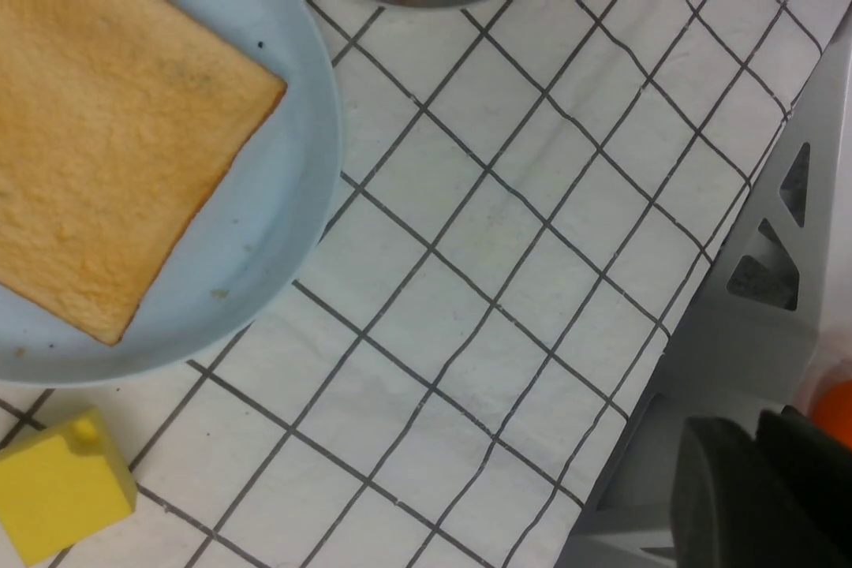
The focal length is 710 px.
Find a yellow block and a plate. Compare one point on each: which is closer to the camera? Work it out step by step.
Yellow block: pixel (56, 482), depth ≈ 24.8 cm
Plate: pixel (252, 235), depth ≈ 29.2 cm
Depths: 24.8 < 29.2
Answer: yellow block
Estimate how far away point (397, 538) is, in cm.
31.4
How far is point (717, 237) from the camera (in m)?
0.385
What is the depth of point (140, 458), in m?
0.276
